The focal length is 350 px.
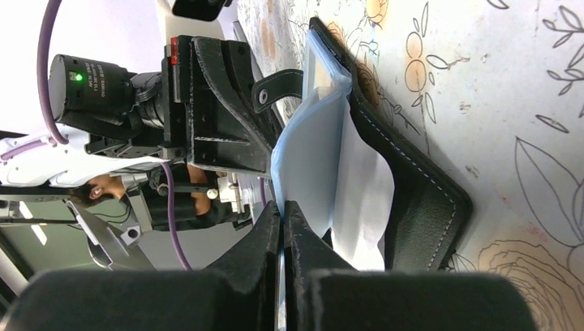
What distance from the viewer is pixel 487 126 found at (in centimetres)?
9.3

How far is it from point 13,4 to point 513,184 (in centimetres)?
77.9

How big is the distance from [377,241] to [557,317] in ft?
0.24

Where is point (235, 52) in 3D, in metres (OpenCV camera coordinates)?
(-0.045, -0.090, 0.277)

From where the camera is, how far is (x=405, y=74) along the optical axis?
127mm

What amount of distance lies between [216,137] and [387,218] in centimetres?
16.7

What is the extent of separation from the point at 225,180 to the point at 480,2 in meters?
1.46

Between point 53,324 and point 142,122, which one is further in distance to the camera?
point 142,122

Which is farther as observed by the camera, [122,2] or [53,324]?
[122,2]

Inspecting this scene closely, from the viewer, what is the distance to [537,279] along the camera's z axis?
0.09 meters

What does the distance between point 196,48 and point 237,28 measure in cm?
42.9

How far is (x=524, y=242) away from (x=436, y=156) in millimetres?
38

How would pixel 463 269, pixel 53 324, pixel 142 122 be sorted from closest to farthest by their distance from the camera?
pixel 53 324, pixel 463 269, pixel 142 122

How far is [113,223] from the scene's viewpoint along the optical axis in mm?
1024

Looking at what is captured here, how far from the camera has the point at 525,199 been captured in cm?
8.5

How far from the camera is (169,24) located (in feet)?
0.91

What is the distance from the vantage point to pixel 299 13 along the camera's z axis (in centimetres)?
24.4

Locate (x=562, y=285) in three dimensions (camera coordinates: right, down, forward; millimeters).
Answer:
(60, 27, 79)

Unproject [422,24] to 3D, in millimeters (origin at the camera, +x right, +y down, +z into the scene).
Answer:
(42, -45, 113)

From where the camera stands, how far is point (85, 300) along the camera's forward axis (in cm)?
3.1

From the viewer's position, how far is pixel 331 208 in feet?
0.59

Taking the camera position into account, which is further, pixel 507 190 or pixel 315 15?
pixel 315 15

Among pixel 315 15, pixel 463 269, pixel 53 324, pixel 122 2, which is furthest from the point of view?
pixel 122 2
